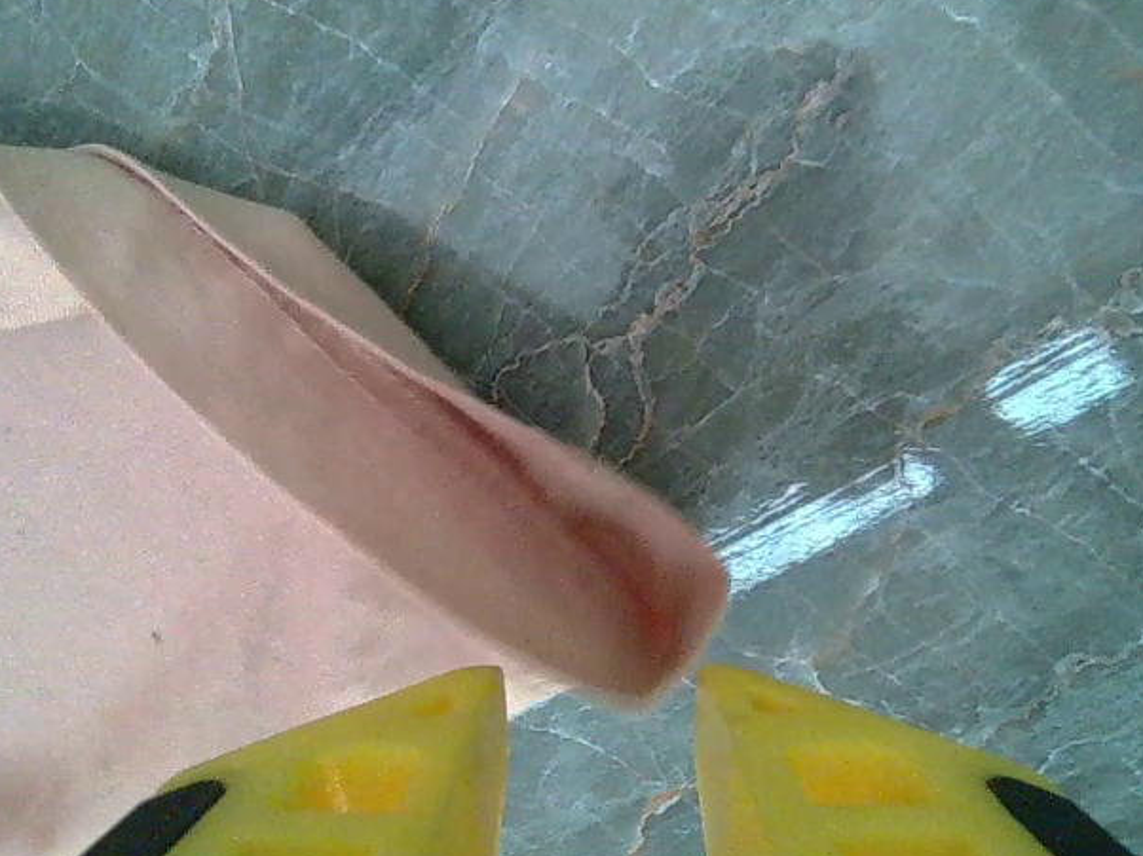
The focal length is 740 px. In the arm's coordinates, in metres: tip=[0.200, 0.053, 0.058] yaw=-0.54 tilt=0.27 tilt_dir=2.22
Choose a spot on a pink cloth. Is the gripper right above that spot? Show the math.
Pink cloth: pixel (259, 521)
Spot straight below the gripper: (654, 555)
Error right in the picture ≈ -0.079 m
Error up in the picture ≈ -0.003 m
Picture right, in the arm's axes = (cos(yaw), sin(yaw)) = (cos(-0.54), sin(-0.54)) = (0.858, -0.514)
Picture up, in the arm's axes = (-sin(yaw), cos(yaw)) = (0.514, 0.858)
Move = error right * picture right + error up * picture up = -0.079 * (0.858, -0.514) + (-0.003) * (0.514, 0.858) = (-0.069, 0.038) m
Goal = tip + move = (0.200, 0.053) + (-0.069, 0.038) = (0.131, 0.091) m
Distance to move = sqrt((-0.069)^2 + 0.038^2) = 0.079 m
Lined up (within 0.02 m)? 0.079 >= 0.02, so no
